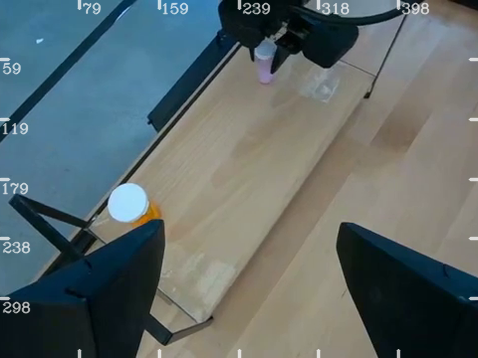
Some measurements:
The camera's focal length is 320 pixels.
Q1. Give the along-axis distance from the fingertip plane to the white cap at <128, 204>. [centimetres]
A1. 23.9 cm

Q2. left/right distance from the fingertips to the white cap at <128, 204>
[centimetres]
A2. 11.8 cm left

